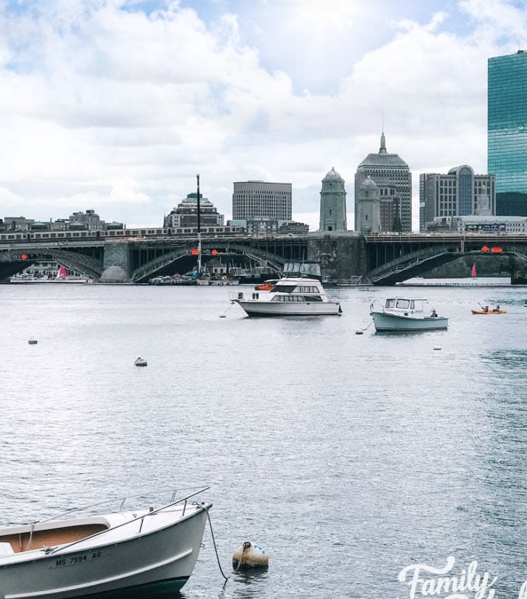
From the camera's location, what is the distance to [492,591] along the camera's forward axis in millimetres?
31880

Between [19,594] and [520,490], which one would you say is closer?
[19,594]

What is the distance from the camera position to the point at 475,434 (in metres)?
56.5

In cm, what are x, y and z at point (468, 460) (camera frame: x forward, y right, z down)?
(4955, 905, 708)

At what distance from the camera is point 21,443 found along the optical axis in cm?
5387

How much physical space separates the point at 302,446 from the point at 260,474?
265 inches

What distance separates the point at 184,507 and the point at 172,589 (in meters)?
2.37

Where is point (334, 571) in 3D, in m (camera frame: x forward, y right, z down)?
(33.46, 2.13, 8.13)

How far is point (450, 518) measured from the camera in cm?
3923

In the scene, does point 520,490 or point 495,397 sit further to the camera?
point 495,397

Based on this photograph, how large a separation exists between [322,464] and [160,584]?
18.1 metres

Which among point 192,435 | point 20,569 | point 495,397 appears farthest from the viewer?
point 495,397

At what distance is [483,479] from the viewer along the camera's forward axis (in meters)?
45.4

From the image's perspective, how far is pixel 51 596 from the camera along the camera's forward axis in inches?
1169

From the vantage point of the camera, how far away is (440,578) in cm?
3296

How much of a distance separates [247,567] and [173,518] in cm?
399

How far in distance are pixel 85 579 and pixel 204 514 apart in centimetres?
377

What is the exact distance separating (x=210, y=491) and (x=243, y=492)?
126cm

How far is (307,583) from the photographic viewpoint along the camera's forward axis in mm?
32475

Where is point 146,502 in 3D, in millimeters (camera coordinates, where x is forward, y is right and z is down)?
(41139, -4286, 7466)

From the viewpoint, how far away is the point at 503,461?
49.0 meters

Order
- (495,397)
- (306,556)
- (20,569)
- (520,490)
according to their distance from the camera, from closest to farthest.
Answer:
(20,569) < (306,556) < (520,490) < (495,397)
